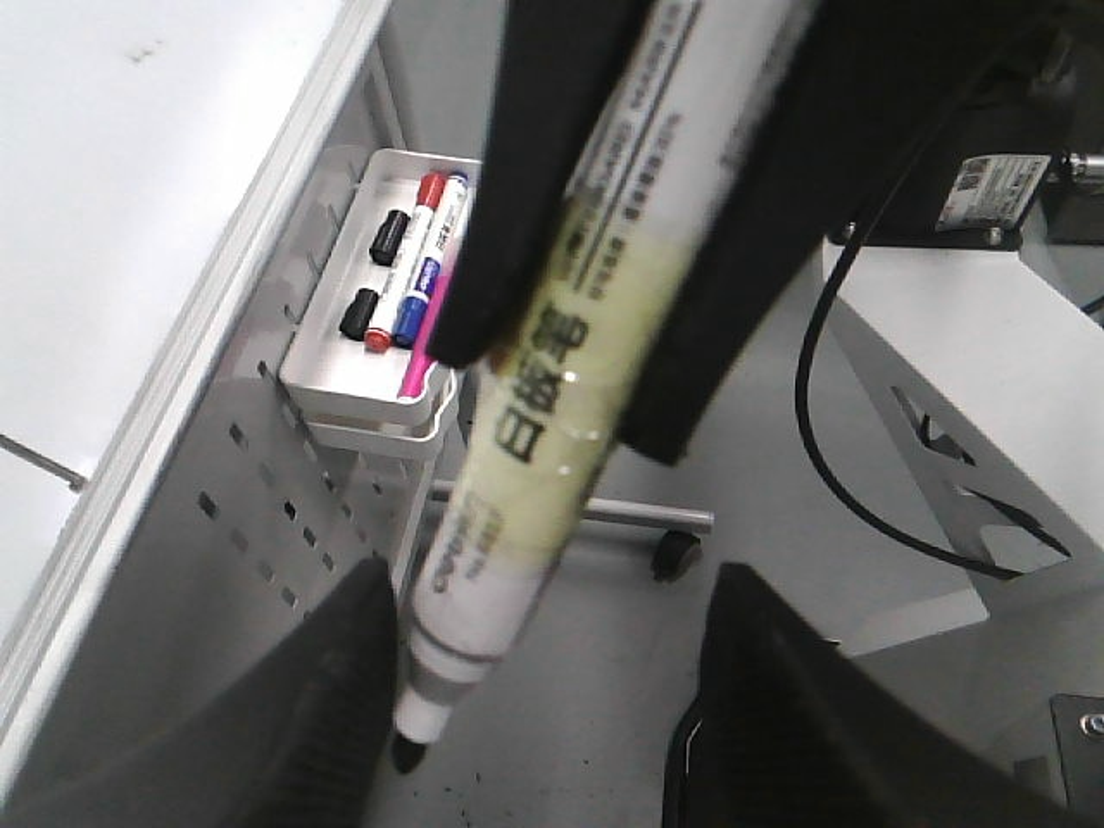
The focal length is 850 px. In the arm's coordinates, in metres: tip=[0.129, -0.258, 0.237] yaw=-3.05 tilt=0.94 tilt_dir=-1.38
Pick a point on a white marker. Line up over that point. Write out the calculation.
White marker: at (537, 433)
Going straight down, the gripper lands at: (550, 621)
Gap right in the picture ≈ 0.001 m
Gap up in the picture ≈ 0.012 m
Picture right, in the arm's axes = (cos(yaw), sin(yaw)) = (cos(-3.05), sin(-3.05)) = (-0.996, -0.091)
Picture up, in the arm's axes = (-sin(yaw), cos(yaw)) = (0.091, -0.996)
Move = gap right × picture right + gap up × picture up = 0.001 × (-0.996, -0.091) + 0.012 × (0.091, -0.996) = (0.000, -0.012) m
Goal = tip + move = (0.129, -0.258) + (0.000, -0.012) = (0.129, -0.270) m
Distance to move = √(0.000² + (-0.012)²) = 0.012 m
Lined up before moving (within 0.02 m)? 0.012 < 0.02, so yes
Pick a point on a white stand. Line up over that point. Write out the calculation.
White stand: at (966, 382)
Going straight down, the gripper lands at: (550, 621)
Gap right in the picture ≈ 0.189 m
Gap up in the picture ≈ 0.211 m
Picture right, in the arm's axes = (cos(yaw), sin(yaw)) = (cos(-3.05), sin(-3.05)) = (-0.996, -0.091)
Picture up, in the arm's axes = (-sin(yaw), cos(yaw)) = (0.091, -0.996)
Move = gap right × picture right + gap up × picture up = 0.189 × (-0.996, -0.091) + 0.211 × (0.091, -0.996) = (-0.169, -0.227) m
Goal = tip + move = (0.129, -0.258) + (-0.169, -0.227) = (-0.040, -0.485) m
Distance to move = √((-0.169)² + (-0.227)²) = 0.283 m
Lined up before moving (within 0.02 m)? 0.283 ≥ 0.02, so no
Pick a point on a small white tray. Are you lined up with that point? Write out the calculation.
Small white tray: at (354, 366)
Going straight down, the gripper lands at: (550, 621)
Gap right in the picture ≈ -0.149 m
Gap up in the picture ≈ 0.249 m
Picture right, in the arm's axes = (cos(yaw), sin(yaw)) = (cos(-3.05), sin(-3.05)) = (-0.996, -0.091)
Picture up, in the arm's axes = (-sin(yaw), cos(yaw)) = (0.091, -0.996)
Move = gap right × picture right + gap up × picture up = -0.149 × (-0.996, -0.091) + 0.249 × (0.091, -0.996) = (0.171, -0.234) m
Goal = tip + move = (0.129, -0.258) + (0.171, -0.234) = (0.300, -0.492) m
Distance to move = √(0.171² + (-0.234)²) = 0.290 m
Lined up (within 0.02 m)? 0.290 ≥ 0.02, so no
